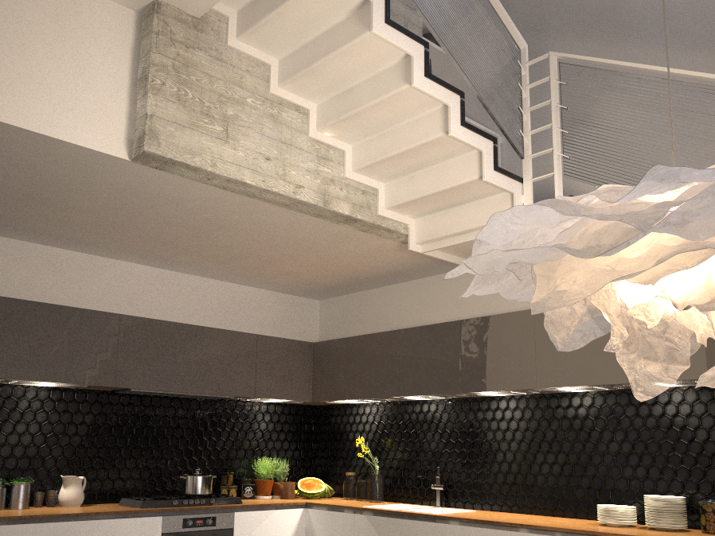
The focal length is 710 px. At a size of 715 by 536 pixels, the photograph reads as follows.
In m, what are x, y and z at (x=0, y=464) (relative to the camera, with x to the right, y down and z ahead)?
(-2.38, 1.31, 4.58)

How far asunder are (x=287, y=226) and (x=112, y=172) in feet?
3.98

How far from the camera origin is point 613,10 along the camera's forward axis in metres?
5.09

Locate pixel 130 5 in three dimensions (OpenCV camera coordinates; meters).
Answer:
(-1.17, -1.35, 3.72)

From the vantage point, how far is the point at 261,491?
19.0 feet

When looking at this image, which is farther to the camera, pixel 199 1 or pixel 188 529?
pixel 188 529

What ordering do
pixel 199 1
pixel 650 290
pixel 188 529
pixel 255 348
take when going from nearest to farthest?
pixel 650 290 < pixel 199 1 < pixel 188 529 < pixel 255 348

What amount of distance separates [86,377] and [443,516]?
2.59 metres

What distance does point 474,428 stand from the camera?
5215 millimetres

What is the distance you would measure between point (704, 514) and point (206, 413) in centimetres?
369

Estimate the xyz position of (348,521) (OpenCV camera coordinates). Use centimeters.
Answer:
(-7, 190, 515)

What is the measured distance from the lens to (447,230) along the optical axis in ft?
14.9

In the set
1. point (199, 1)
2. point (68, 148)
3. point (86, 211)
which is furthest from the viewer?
point (86, 211)

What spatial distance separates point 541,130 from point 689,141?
88cm

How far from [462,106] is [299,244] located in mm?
1634

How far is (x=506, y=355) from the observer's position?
4734mm

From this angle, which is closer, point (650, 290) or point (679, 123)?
point (650, 290)

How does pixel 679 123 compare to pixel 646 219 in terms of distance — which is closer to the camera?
pixel 646 219

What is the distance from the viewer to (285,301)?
654cm

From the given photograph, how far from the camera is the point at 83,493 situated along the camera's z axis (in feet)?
15.7

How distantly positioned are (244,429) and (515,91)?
3.52 meters

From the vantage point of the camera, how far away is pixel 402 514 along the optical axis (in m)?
4.82

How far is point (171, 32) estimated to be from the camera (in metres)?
3.69
